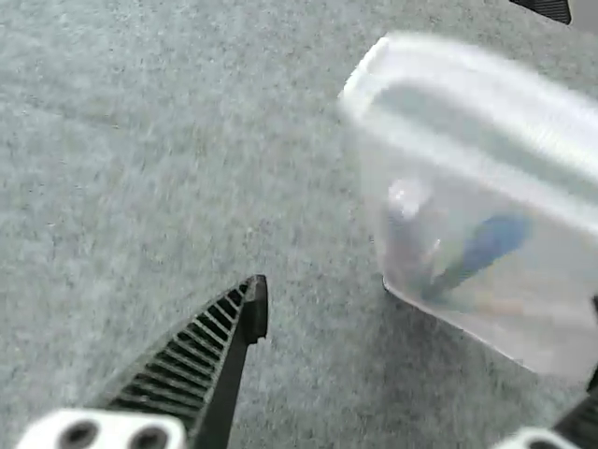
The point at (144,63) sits 33 cm from the camera.
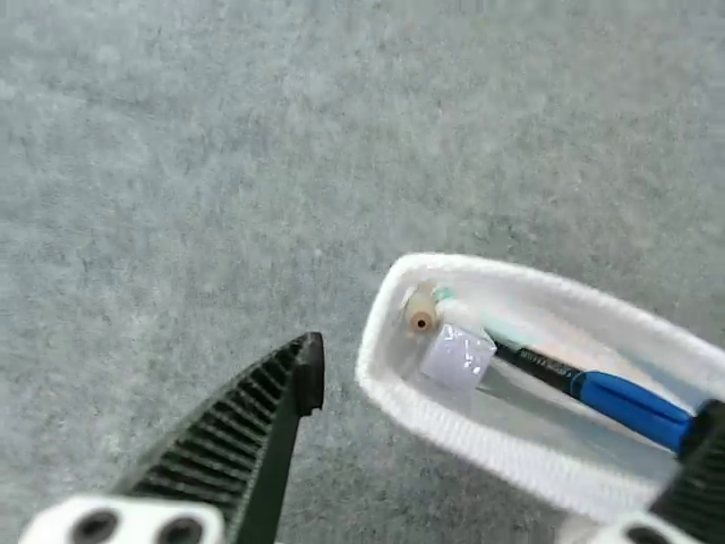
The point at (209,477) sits 8 cm from the camera.
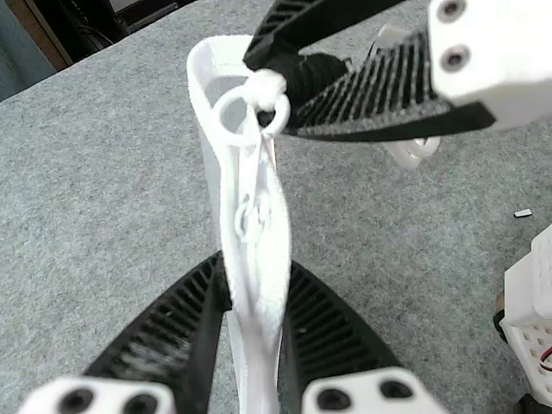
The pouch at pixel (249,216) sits 12 cm from the camera.
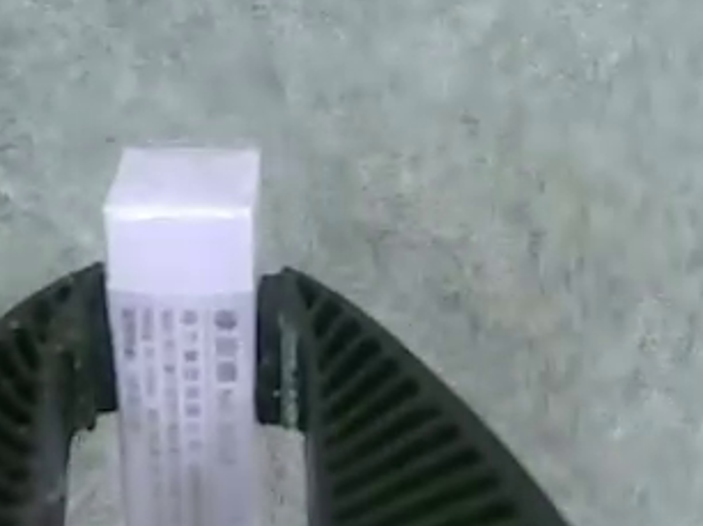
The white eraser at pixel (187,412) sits 14 cm from the camera.
